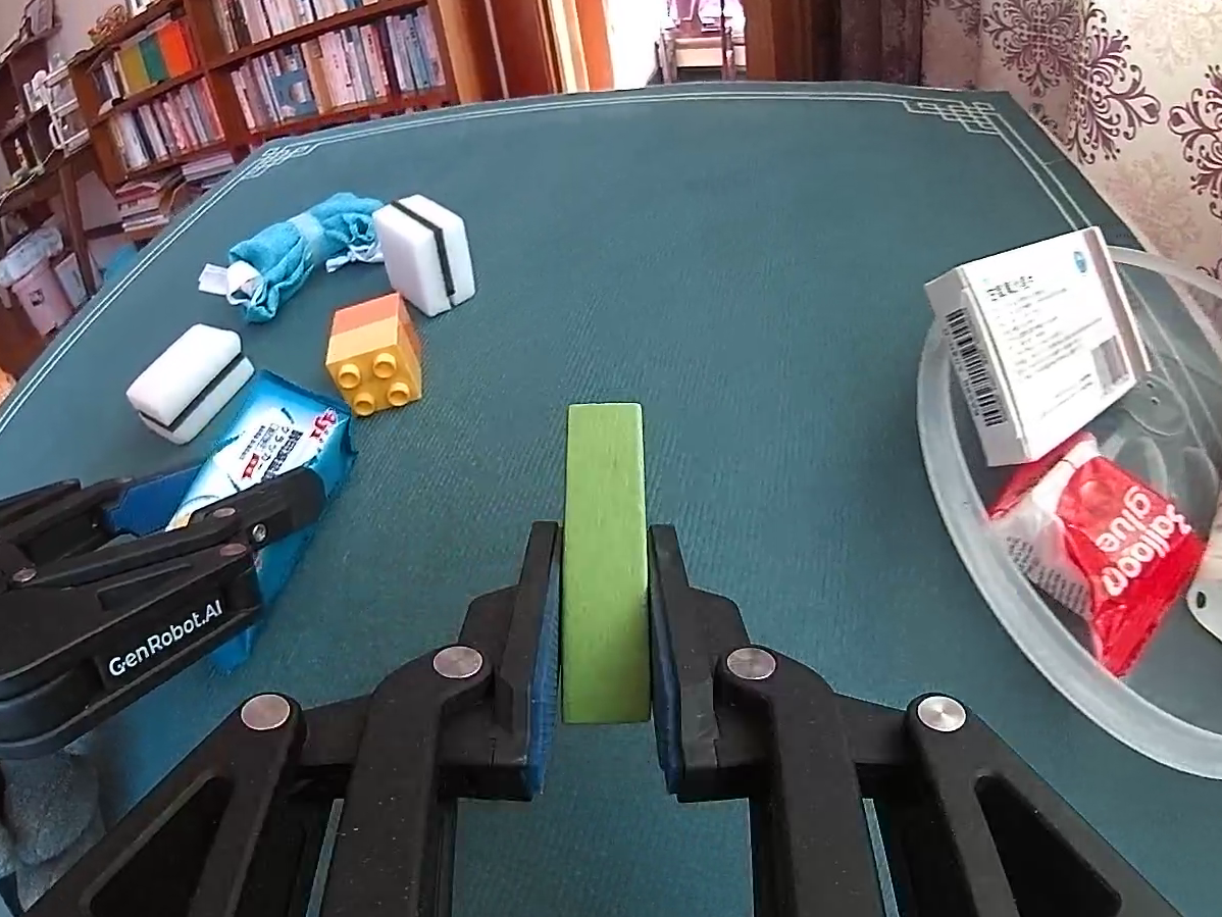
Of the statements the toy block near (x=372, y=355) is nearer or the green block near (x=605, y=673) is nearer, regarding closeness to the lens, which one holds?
the green block is nearer
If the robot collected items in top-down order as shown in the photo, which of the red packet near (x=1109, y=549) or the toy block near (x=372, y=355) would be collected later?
the red packet
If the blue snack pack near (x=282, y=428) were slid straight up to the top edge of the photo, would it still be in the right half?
no
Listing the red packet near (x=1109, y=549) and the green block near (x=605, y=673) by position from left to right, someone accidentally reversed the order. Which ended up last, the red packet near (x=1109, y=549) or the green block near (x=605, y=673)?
the green block
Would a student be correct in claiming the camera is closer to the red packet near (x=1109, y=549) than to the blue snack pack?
yes
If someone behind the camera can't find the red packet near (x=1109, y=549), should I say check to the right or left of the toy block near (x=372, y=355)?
right
